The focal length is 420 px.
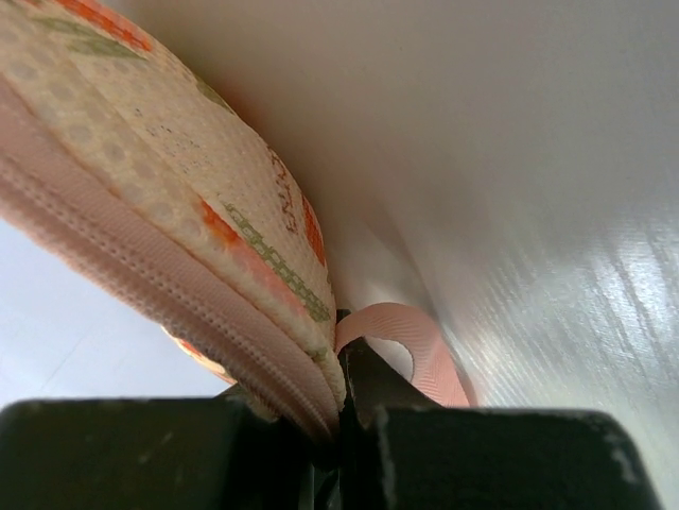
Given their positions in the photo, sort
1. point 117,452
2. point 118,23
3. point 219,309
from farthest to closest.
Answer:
point 118,23 > point 219,309 > point 117,452

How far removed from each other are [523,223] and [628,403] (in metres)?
0.060

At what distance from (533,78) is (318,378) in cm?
5.9

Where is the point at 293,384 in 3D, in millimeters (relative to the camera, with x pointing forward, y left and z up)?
(69, 8, -21)

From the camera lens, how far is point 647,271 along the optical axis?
70 millimetres

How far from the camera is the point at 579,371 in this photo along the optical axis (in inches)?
4.17

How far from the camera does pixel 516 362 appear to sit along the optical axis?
0.126 metres

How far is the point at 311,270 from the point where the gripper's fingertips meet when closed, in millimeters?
58

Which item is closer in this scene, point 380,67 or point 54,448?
point 54,448

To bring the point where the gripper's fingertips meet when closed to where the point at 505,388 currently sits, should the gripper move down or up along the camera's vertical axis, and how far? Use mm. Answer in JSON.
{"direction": "down", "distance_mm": 25}

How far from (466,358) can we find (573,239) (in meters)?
0.084

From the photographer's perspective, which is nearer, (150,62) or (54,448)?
(54,448)

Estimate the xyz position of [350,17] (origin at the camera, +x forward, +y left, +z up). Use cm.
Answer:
(7.1, -0.2, 4.1)

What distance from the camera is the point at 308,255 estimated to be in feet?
0.312

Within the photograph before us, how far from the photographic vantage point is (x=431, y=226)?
10.3cm

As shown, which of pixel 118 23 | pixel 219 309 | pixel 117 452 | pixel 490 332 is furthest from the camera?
pixel 490 332

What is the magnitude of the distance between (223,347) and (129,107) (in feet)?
0.142

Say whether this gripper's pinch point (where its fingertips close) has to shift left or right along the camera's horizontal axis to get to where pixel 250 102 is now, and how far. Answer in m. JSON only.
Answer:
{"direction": "left", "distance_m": 0.021}

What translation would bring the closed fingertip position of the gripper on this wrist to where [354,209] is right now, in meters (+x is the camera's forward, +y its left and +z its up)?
(-0.026, -0.008, 0.035)

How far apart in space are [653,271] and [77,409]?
0.083 metres

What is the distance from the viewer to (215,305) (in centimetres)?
6.2

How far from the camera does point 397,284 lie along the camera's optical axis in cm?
14.2

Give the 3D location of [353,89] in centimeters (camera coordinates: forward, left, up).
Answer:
(8.5, -0.3, 3.5)

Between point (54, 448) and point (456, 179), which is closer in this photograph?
point (54, 448)

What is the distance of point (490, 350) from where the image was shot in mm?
131

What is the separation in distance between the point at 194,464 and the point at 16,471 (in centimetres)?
1.3

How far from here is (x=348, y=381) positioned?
83mm
